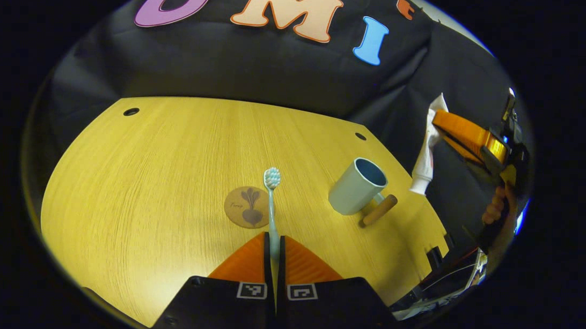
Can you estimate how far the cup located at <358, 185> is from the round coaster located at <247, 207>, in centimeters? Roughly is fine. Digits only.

18

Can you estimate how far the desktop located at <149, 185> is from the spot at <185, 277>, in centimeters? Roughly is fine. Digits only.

17

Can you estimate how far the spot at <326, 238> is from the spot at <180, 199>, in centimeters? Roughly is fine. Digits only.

24

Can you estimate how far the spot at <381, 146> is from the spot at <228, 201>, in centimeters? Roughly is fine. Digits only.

73

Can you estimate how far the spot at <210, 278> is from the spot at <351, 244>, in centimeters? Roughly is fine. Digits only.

26

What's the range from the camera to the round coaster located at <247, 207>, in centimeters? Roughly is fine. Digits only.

25

